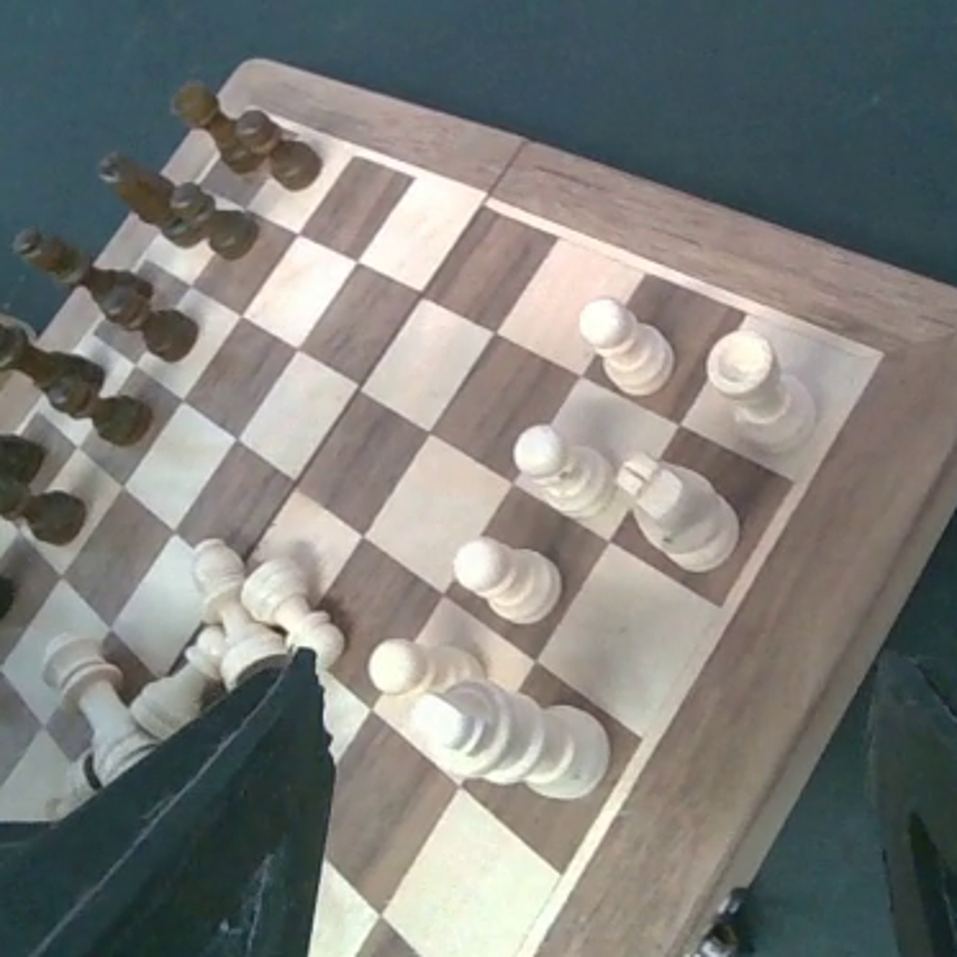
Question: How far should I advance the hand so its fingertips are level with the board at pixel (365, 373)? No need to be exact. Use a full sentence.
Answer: The forward distance from the fingertips along the gripper's pointing direction to the board at pixel (365, 373) is 7 in.

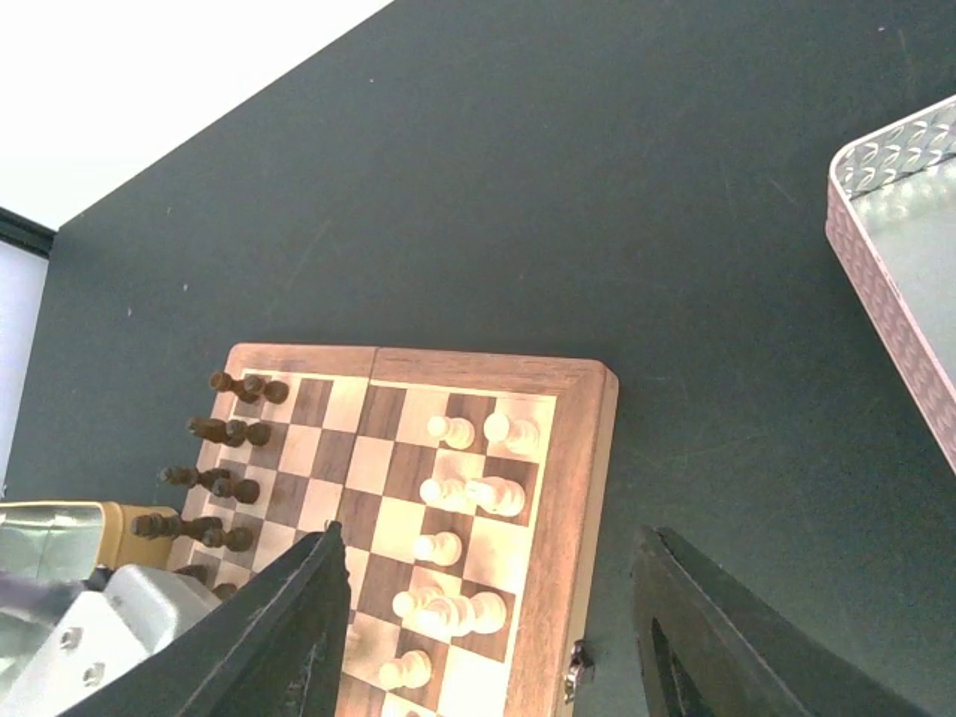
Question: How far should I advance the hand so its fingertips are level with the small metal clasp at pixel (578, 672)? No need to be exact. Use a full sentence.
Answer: The forward distance from the fingertips along the gripper's pointing direction to the small metal clasp at pixel (578, 672) is 4 in.

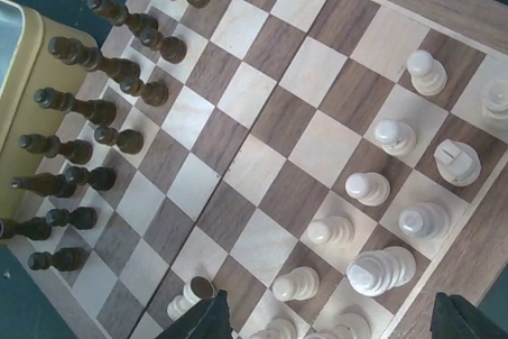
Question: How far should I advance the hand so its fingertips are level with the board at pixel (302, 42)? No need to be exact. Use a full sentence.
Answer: The forward distance from the fingertips along the gripper's pointing direction to the board at pixel (302, 42) is 7 in.

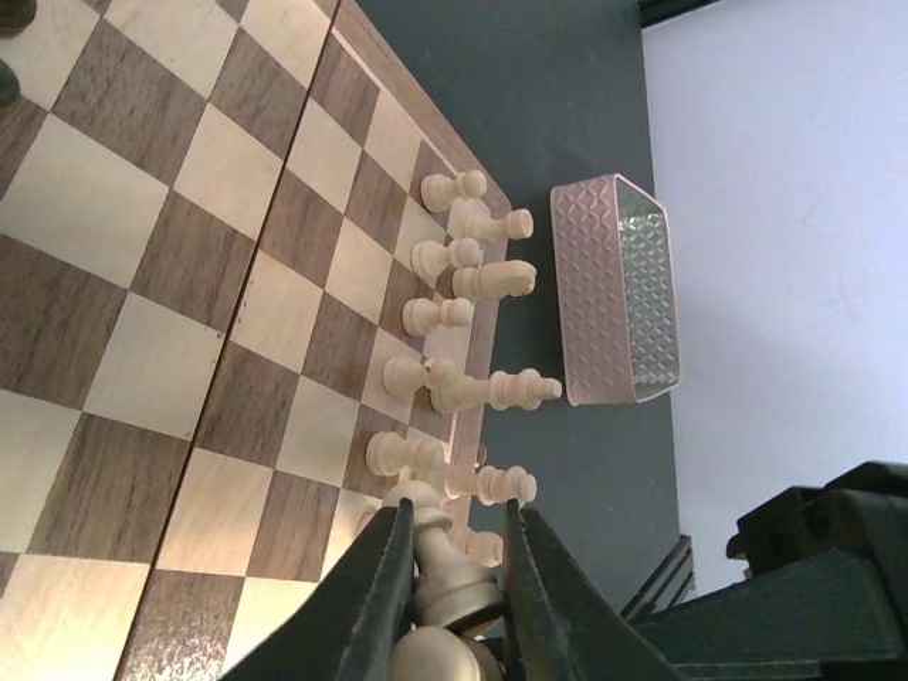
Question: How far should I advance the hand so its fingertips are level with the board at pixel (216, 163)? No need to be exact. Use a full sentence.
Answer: The forward distance from the fingertips along the gripper's pointing direction to the board at pixel (216, 163) is 4 in.

